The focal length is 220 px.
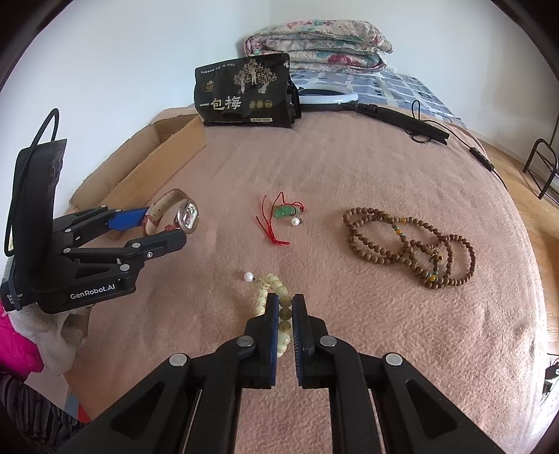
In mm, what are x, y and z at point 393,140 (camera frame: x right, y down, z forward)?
(203, -184, 317)

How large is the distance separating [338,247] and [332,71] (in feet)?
3.552

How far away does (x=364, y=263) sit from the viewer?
0.186 meters

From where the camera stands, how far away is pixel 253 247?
212 millimetres

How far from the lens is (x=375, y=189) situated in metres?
0.242

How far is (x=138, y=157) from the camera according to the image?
1.217 ft

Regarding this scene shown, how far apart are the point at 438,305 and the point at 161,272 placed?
28.0cm

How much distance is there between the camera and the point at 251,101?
0.356 m

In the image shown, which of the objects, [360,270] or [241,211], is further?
[241,211]

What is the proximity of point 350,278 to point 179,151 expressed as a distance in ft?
1.044

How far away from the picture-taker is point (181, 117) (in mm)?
342

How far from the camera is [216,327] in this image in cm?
16.8

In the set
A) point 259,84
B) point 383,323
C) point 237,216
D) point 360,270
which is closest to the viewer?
point 383,323

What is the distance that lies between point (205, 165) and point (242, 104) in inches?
6.58

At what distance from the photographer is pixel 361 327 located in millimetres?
154

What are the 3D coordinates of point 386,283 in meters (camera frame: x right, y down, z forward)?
(0.093, 0.036, 0.172)

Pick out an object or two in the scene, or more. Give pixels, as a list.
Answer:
- pale cream bead bracelet [276, 290]
- long brown bead string [409, 244]
- ring light [328, 94]

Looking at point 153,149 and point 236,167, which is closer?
point 236,167
